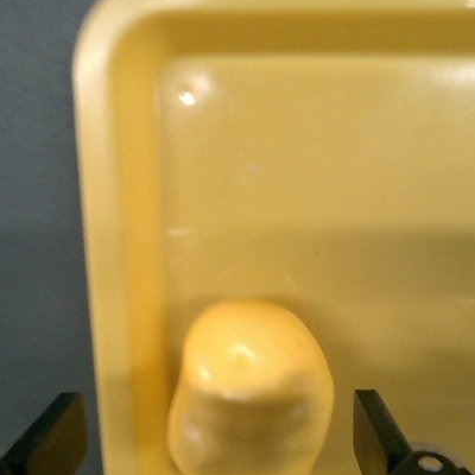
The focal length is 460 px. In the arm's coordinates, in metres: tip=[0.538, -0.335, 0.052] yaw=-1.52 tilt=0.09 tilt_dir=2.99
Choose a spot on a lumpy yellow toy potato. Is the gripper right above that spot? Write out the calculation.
Lumpy yellow toy potato: pixel (248, 406)
Where the gripper would land: (224, 393)
Offset right in the image ≈ 0.010 m
Offset up in the image ≈ -0.006 m
Image right, in the arm's axes = (cos(yaw), sin(yaw)) = (cos(-1.52), sin(-1.52)) = (0.051, -0.999)
Image up, in the arm's axes = (-sin(yaw), cos(yaw)) = (0.999, 0.051)
Move = offset right × image right + offset up × image up = 0.010 × (0.051, -0.999) + (-0.006) × (0.999, 0.051) = (-0.005, -0.010) m
Target = tip + move = (0.538, -0.335) + (-0.005, -0.010) = (0.533, -0.345) m
Distance to move = √((-0.005)² + (-0.010)²) = 0.011 m
Lined up (within 0.02 m)? 0.011 < 0.02, so yes
